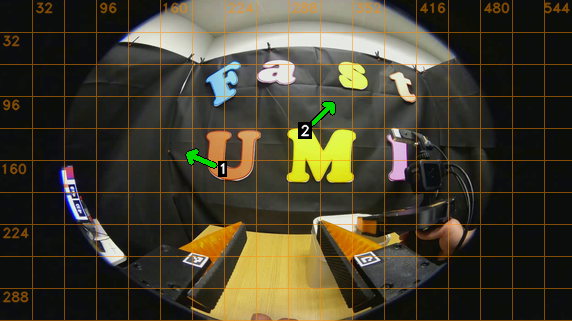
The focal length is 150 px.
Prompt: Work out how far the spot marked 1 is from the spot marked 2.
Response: About 0.69 meters

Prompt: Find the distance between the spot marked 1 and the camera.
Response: About 0.58 meters

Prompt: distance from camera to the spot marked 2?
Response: About 0.55 meters

